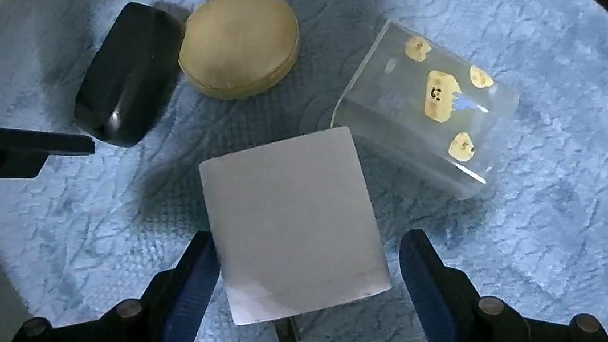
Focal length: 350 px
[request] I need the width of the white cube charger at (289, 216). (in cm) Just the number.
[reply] 5
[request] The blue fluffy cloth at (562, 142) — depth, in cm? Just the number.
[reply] 14
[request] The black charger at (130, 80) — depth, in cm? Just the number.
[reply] 12
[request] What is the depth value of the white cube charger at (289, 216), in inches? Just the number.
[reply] 4
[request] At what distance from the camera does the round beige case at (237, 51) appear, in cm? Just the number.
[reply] 13
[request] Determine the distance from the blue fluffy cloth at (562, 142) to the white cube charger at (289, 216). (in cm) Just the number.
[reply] 13
